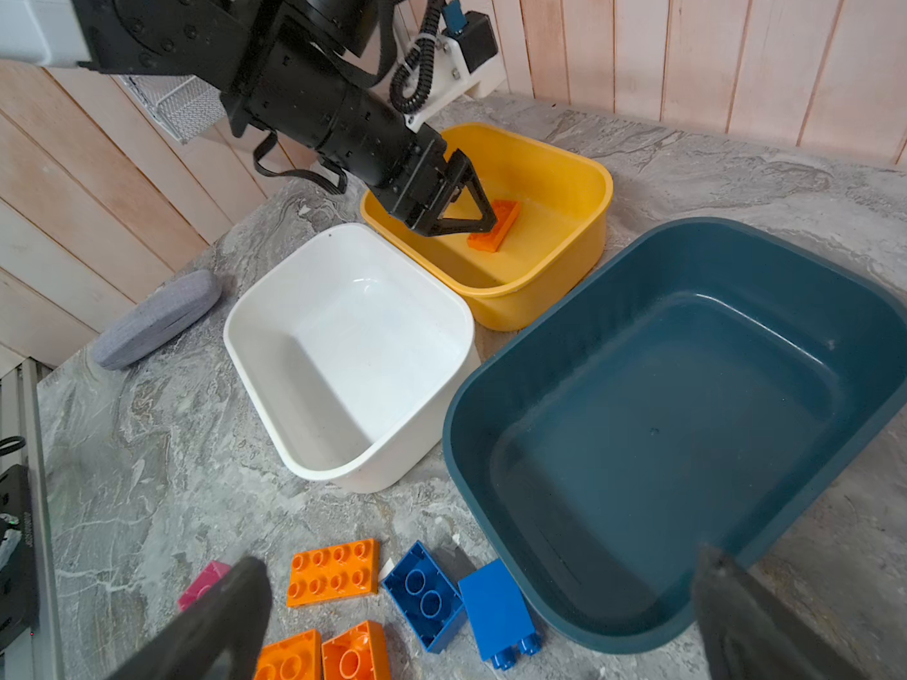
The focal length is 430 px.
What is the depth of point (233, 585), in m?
0.082
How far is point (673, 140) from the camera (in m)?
0.458
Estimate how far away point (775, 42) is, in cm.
39.3
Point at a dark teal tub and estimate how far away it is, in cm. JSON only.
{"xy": [661, 422], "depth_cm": 29.0}
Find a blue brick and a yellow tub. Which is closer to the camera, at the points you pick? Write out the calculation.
Blue brick: at (425, 595), depth: about 25.8 cm
Yellow tub: at (563, 199), depth: about 42.1 cm
Comparison: 25.8 < 42.1
Closer: blue brick
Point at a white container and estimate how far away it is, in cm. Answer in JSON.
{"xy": [348, 335], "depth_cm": 43.6}
